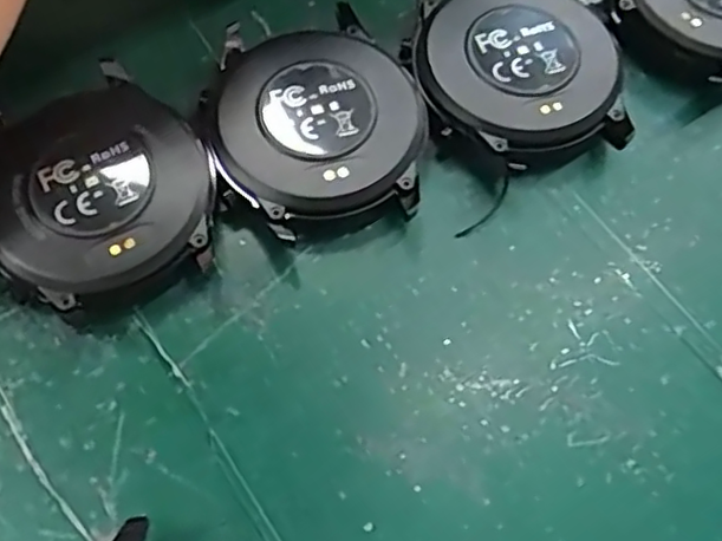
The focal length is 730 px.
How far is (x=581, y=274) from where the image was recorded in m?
0.149

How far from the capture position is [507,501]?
0.130 metres

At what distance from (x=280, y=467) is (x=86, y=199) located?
0.061m

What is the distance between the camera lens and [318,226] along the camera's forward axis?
0.485 ft

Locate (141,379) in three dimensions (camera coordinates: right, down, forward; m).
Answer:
(-0.041, 0.020, 0.135)

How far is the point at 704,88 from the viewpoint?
16.0cm

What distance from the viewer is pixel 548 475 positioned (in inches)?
5.19

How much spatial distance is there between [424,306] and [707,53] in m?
0.085

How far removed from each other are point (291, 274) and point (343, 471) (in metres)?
0.039

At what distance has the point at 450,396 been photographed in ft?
0.447

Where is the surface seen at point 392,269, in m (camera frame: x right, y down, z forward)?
(0.006, 0.000, 0.146)

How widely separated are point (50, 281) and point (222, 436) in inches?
1.67

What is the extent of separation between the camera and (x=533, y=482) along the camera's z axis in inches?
5.18

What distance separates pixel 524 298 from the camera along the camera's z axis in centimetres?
14.5

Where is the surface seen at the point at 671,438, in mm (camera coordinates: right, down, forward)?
(56, 30, 135)

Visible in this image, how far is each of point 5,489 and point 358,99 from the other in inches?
3.84

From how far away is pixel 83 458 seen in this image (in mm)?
129

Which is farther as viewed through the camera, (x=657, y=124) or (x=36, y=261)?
(x=657, y=124)

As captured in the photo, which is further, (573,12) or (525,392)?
(573,12)

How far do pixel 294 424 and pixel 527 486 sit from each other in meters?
0.043
